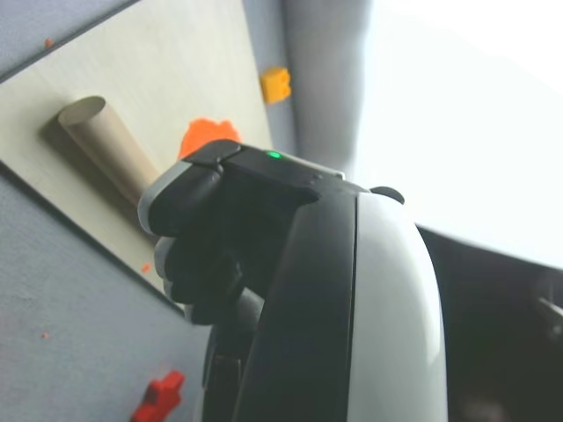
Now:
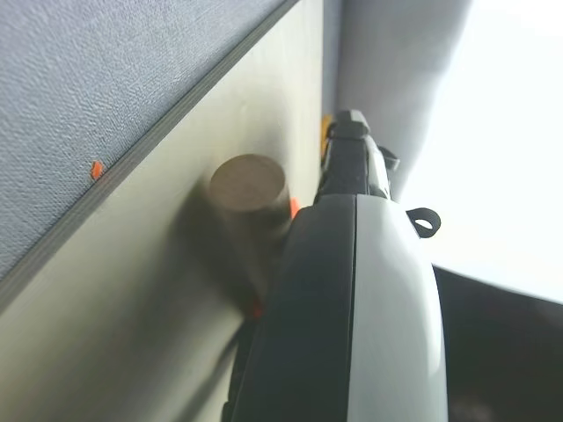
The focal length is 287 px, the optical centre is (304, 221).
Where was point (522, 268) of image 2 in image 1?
[476, 231]
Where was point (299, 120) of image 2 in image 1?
[227, 68]
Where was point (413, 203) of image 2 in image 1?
[369, 162]
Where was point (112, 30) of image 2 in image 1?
out of view
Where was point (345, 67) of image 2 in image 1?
[292, 38]
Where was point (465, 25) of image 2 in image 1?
out of view
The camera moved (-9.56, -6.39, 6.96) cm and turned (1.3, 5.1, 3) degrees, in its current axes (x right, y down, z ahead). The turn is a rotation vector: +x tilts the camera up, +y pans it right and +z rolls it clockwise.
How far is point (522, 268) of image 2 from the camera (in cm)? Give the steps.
In image 1: (476, 231)
Lens distortion: too large to triangulate
Estimated depth ≈ 46.1 cm
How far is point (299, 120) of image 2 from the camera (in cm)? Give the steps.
In image 1: (227, 68)
Lens distortion: small
With the camera's turn undone = (227, 68) rotated by (-1.3, -5.1, -3) degrees = (192, 77)
Shift in x = 192 − 299 = -107 px
Pixels from centre = 192 − 304 = -112 px
Depth = (focal length × move right − pixels from centre × move ahead) ÷ shift = (287 × (-9.56) − (-112) × 6.96) ÷ (-107) = (-2743.72 − (-779.52)) ÷ (-107) = -1964.2 ÷ (-107) = 18.4 cm
